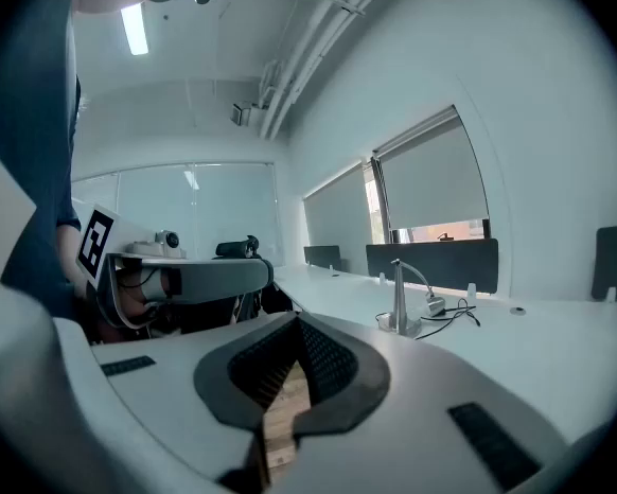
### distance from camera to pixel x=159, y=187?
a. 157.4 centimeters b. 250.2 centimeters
a

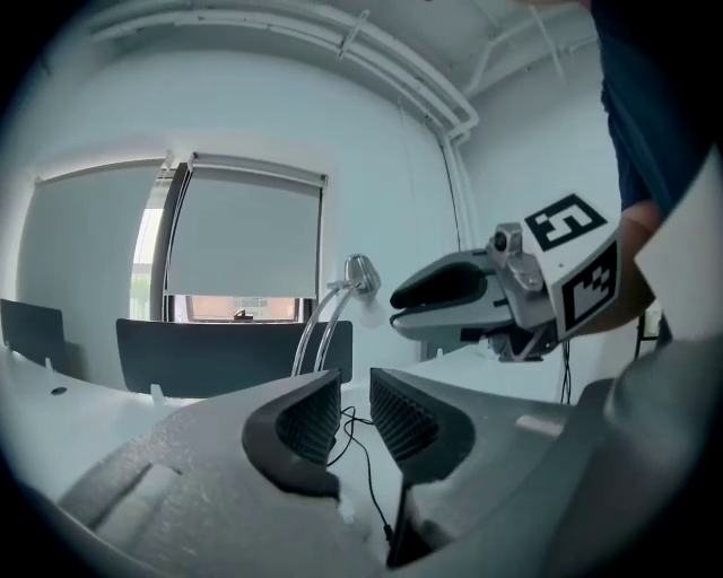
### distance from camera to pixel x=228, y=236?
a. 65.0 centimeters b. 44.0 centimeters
a

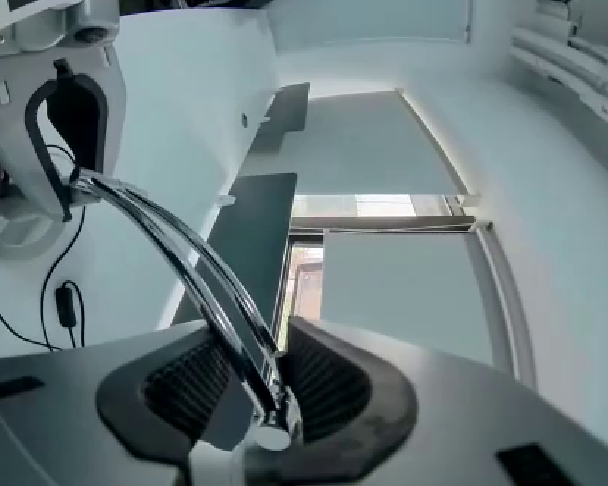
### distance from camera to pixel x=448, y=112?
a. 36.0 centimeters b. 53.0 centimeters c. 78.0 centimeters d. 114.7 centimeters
d

